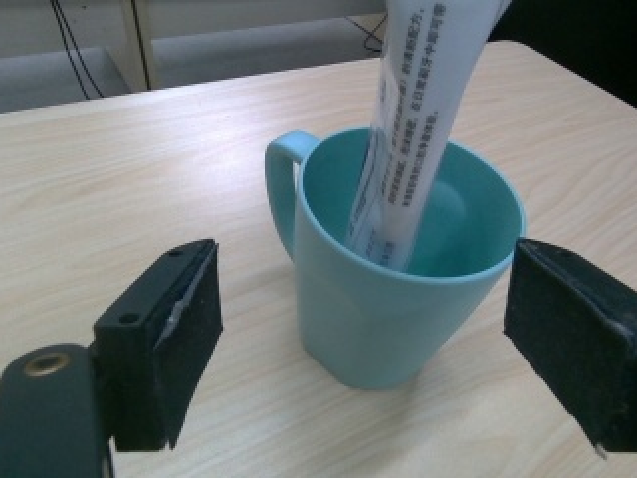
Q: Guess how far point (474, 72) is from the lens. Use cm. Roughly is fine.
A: Close to 47 cm.
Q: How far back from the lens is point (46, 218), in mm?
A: I'd say 266 mm.
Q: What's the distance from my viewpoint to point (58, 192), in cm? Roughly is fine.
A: Its depth is about 28 cm.
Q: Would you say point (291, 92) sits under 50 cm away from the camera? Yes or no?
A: Yes.
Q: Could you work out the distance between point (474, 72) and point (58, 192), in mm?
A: I'd say 417 mm.
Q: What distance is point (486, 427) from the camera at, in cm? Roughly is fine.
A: Depth: 21 cm.
